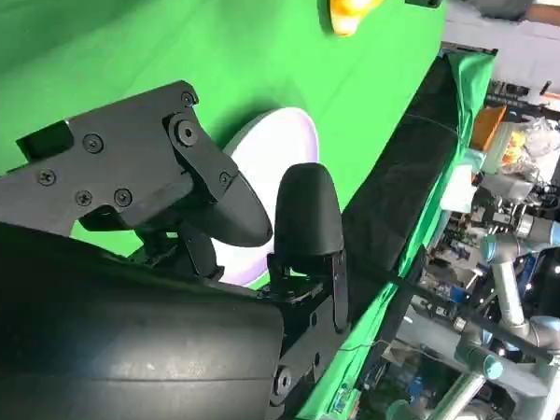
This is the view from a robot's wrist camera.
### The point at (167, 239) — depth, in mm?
129 millimeters

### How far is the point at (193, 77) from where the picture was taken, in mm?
247 millimeters

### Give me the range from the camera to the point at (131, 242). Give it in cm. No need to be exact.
25 centimeters

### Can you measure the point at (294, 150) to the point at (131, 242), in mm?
191 millimeters

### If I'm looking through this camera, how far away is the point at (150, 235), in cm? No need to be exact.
13 centimeters

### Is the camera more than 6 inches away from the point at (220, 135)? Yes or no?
Yes

